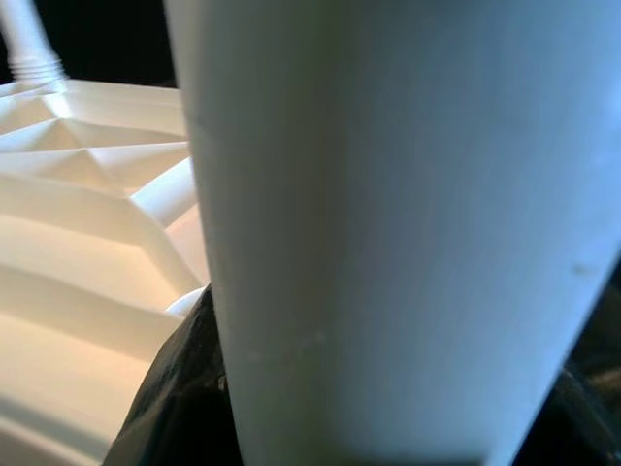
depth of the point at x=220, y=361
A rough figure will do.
approx. 6 cm
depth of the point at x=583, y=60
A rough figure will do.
approx. 4 cm
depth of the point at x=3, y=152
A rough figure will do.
approx. 30 cm
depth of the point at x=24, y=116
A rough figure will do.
approx. 40 cm
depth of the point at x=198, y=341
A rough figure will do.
approx. 6 cm
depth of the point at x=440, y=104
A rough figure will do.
approx. 4 cm
